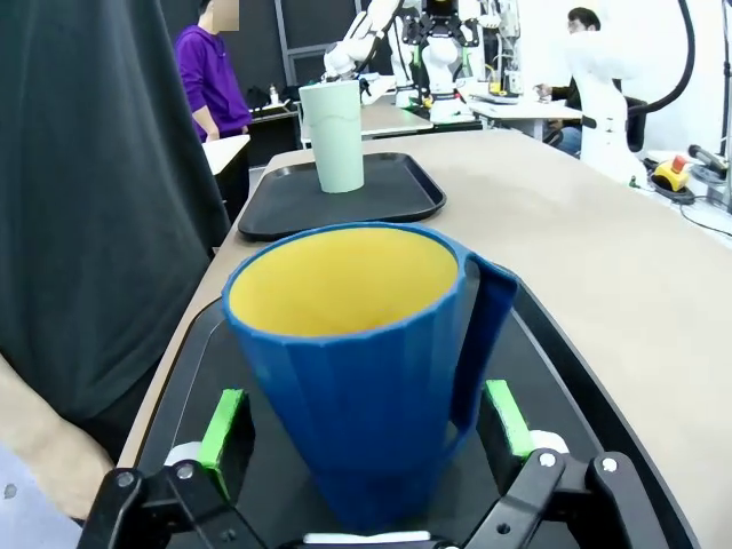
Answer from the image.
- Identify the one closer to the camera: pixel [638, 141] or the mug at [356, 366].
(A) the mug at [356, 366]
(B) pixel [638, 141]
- A
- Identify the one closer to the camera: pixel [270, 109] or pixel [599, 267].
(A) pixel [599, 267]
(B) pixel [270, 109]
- A
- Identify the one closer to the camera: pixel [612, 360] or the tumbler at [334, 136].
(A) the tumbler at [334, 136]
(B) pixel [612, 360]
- B
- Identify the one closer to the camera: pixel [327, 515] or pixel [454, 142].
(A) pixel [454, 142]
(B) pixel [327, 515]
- B
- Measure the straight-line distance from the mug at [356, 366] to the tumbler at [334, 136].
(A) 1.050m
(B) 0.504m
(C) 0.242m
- B
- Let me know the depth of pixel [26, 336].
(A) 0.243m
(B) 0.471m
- A
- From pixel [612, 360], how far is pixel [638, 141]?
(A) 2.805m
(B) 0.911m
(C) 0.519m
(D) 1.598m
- A
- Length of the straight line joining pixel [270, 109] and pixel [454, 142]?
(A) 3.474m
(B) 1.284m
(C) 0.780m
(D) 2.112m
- A
